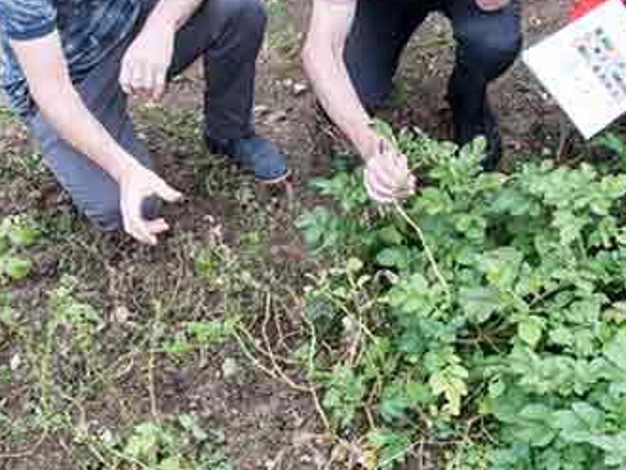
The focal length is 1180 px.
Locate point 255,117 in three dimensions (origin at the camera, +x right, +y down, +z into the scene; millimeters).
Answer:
(-167, -351, 3515)

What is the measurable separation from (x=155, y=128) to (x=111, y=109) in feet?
1.14

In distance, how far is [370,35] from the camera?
10.5ft

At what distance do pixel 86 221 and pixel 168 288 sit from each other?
0.34 metres

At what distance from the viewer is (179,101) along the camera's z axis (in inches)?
140

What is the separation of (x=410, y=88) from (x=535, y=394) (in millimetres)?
1346

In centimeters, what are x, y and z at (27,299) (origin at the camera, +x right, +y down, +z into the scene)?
(-71, 16, 306)

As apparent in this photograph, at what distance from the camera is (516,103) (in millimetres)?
3414

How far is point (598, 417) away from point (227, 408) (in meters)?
0.95

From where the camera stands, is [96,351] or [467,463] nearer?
[467,463]

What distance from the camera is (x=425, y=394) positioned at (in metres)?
2.54

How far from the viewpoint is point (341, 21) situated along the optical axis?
2784 millimetres

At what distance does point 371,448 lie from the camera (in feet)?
8.51

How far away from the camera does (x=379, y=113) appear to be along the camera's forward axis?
3.38 meters

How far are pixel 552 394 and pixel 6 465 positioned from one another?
1.25m

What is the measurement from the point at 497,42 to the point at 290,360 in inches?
38.3

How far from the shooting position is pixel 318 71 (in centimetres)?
277

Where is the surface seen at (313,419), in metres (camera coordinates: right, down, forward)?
(0.00, 0.42, 2.72)
